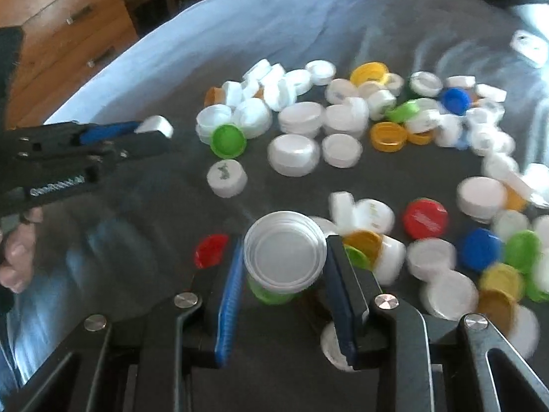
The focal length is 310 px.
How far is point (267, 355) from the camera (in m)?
0.154
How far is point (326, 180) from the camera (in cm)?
23.6
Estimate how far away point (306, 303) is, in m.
0.168
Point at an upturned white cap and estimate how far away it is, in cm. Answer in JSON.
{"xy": [285, 256], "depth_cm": 11.3}
